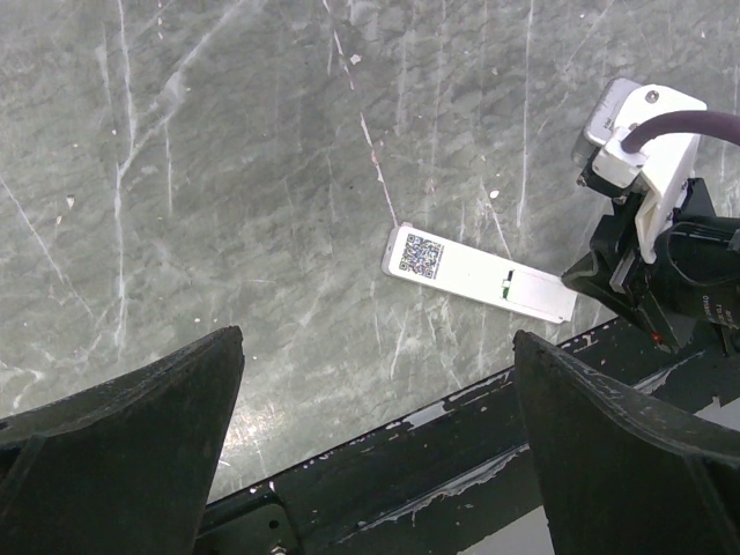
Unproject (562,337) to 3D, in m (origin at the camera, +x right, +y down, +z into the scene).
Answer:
(0.159, 0.049, 0.403)

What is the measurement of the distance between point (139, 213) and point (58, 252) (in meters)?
0.051

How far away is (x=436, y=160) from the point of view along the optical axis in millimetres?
370

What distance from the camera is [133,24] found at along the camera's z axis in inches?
12.37

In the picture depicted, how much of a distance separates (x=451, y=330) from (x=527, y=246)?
92 mm

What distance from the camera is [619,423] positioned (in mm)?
77

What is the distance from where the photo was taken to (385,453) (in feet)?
1.194

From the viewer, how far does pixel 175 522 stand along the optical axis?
0.354ft

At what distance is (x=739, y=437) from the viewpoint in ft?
0.231

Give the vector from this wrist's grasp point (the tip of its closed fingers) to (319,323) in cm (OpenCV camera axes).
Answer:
(-3.6, 1.3, 20.0)

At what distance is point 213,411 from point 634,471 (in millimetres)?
97

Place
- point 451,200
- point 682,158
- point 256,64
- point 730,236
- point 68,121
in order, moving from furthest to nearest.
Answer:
point 451,200
point 256,64
point 68,121
point 730,236
point 682,158

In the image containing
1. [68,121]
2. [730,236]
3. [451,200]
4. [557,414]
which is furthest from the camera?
[451,200]

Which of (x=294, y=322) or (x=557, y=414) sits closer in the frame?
(x=557, y=414)

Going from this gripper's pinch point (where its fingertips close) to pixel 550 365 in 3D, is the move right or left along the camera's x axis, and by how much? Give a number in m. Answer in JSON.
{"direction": "right", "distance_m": 0.039}

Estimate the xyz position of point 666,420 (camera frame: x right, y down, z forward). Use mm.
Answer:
(48, 23, 78)

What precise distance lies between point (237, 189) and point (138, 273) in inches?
3.21

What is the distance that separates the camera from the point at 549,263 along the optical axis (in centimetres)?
39.8

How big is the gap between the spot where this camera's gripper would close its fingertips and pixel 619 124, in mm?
159

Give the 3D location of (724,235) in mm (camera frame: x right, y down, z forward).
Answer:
(176, -21, 236)

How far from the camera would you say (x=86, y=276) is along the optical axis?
31.1cm

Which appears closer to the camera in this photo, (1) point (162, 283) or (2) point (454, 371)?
(1) point (162, 283)

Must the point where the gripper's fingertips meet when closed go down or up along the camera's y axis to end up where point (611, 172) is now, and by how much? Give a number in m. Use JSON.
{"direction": "up", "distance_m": 0.065}

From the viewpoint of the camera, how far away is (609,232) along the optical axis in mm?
256

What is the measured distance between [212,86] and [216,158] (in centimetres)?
4.7

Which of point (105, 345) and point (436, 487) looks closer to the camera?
point (105, 345)

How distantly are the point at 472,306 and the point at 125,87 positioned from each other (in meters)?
0.277
